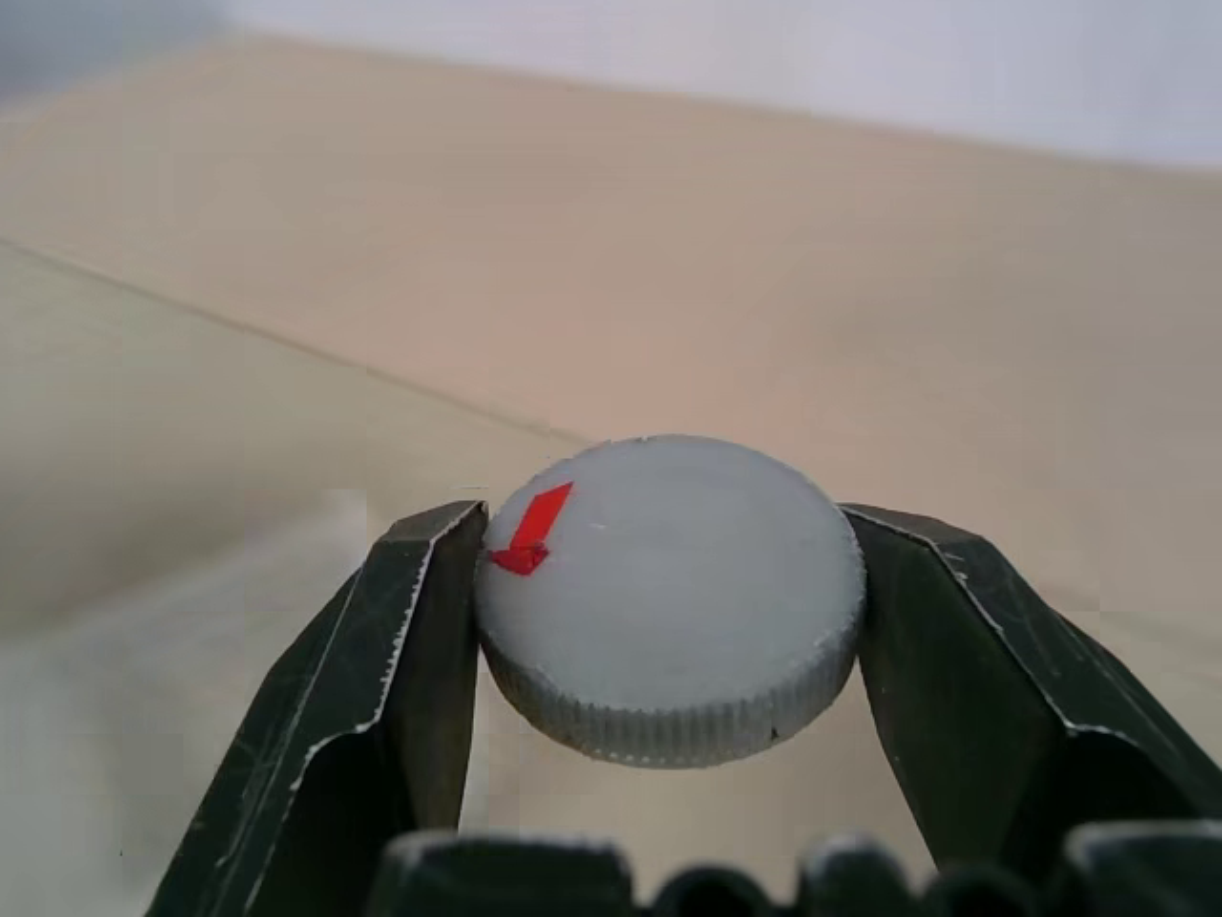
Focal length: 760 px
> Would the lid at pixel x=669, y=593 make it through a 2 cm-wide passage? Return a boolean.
false
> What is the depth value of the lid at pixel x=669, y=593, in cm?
Around 8.5 cm.
